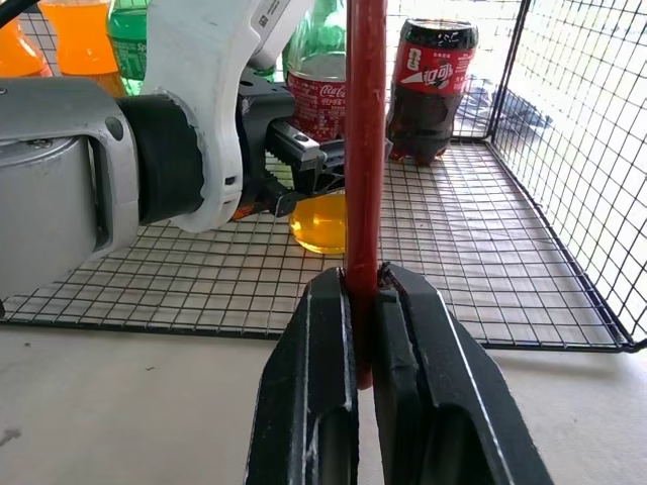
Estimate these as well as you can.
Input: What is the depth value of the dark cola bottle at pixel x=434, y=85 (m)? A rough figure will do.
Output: approx. 0.30 metres
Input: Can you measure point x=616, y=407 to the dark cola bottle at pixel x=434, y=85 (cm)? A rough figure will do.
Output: approx. 24 centimetres
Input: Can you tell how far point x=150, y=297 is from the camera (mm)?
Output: approx. 231 millimetres
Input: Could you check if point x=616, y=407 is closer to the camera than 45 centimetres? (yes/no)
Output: yes
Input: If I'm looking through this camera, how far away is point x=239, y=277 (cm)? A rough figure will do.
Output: approx. 24 centimetres
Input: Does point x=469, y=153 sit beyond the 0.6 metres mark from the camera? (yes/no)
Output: no
